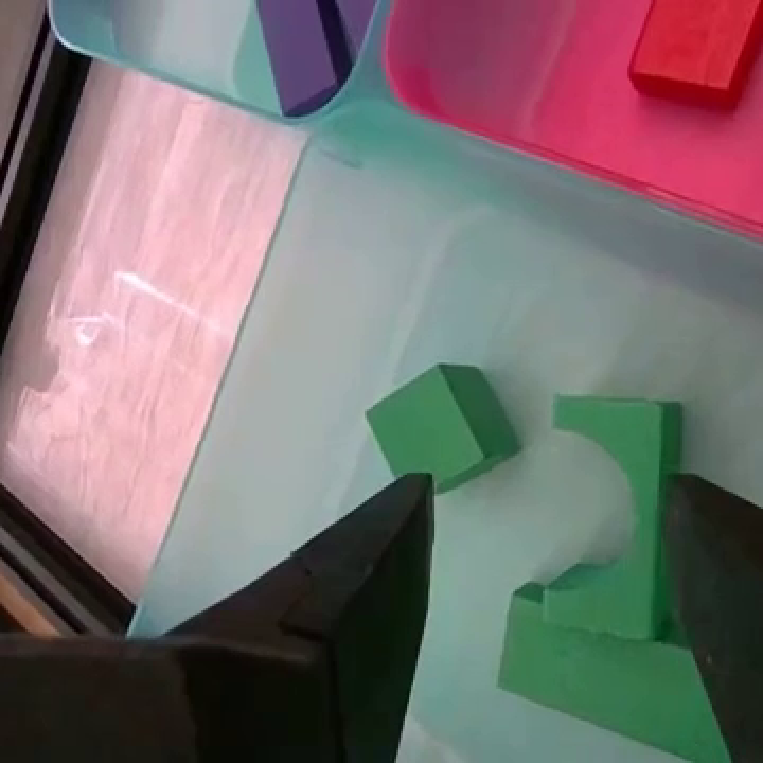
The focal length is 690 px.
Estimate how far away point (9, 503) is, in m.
0.32
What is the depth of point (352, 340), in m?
0.24
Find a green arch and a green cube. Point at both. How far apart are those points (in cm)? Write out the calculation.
Green arch: at (647, 520), depth ≈ 17.9 cm
Green cube: at (441, 424), depth ≈ 20.1 cm
Gap across the image ≈ 5.9 cm
Depth gap = 20.1 - 17.9 = 2.2 cm
Straight-line distance = sqrt(gap across the image^2 + depth gap^2) = sqrt(5.9^2 + 2.2^2) = 6.3 cm
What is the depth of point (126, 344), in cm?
29.6
